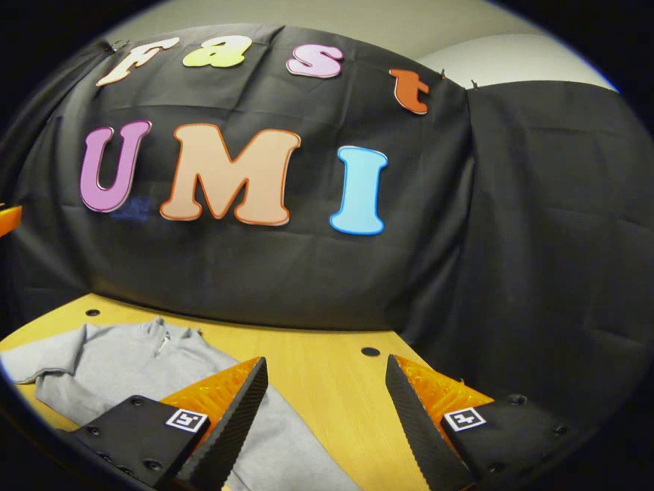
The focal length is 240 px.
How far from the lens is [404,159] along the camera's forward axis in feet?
2.515

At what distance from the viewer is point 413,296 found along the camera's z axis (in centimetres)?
78.0

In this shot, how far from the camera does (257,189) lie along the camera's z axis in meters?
0.643

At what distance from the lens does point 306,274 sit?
0.686 m

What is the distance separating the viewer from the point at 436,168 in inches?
31.06

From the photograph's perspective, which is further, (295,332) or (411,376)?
(295,332)

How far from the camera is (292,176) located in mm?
668

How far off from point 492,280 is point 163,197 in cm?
108.9

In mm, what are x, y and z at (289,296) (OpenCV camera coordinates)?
(-111, 169, 677)

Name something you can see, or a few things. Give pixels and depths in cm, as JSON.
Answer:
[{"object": "grey garment", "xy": [149, 356], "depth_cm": 33.7}, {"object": "wooden worktop", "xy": [328, 387], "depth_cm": 40.8}]

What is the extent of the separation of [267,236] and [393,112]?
69.2 centimetres

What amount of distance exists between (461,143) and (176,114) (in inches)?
42.09

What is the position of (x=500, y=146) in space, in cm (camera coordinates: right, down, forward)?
(68.6, -46.3, 69.1)

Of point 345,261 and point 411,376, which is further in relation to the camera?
point 345,261

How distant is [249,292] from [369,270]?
1.203 feet

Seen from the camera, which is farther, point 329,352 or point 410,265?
point 410,265

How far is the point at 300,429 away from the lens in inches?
10.62

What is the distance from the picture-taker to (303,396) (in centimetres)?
37.0
